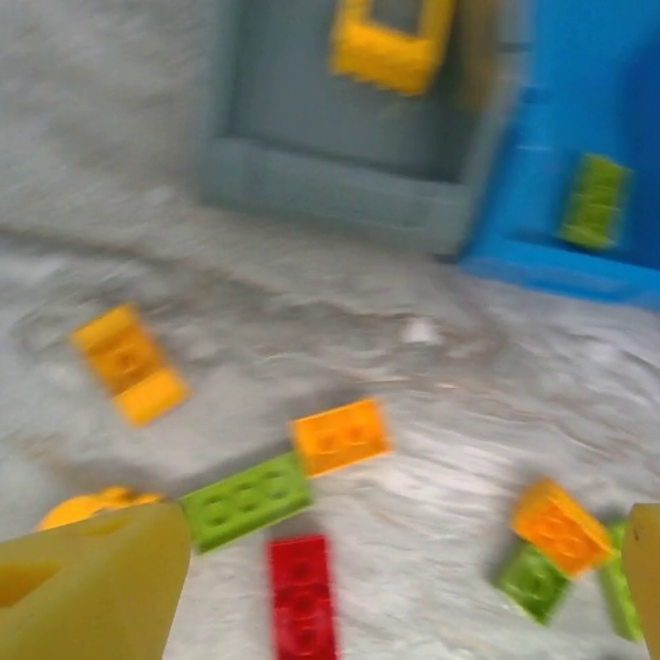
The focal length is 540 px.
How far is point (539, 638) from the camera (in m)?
0.314
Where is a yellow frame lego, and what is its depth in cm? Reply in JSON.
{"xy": [377, 54], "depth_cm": 35.0}
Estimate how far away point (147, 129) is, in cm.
32.8
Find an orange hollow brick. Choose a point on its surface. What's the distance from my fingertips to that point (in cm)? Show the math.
Where the fingertips would meet: pixel (404, 533), depth ≈ 9.3 cm
Orange hollow brick: pixel (550, 521), depth ≈ 30.7 cm
Ahead = object depth − fingertip depth = 30.7 − 9.3 = 21.4 cm
Right of the fingertips ≈ 8.6 cm
Down from the fingertips ≈ 7.4 cm
Straight-line distance = √(ahead² + right² + down²) = √(21.4² + 8.6² + 7.4²) = 24.2 cm
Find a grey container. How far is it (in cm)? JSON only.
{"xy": [310, 145], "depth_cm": 34.9}
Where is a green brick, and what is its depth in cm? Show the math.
Position in the image: (250, 501)
Opposite edges: (235, 474), (258, 528)
Size in pixels = √((258 − 235)² + (528 − 474)²) = 59 px
True size ≈ 3.1 cm
Depth = focal length × true size / size in pixels = 540 × 3.1 / 59 = 28.4 cm
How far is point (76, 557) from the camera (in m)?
0.070
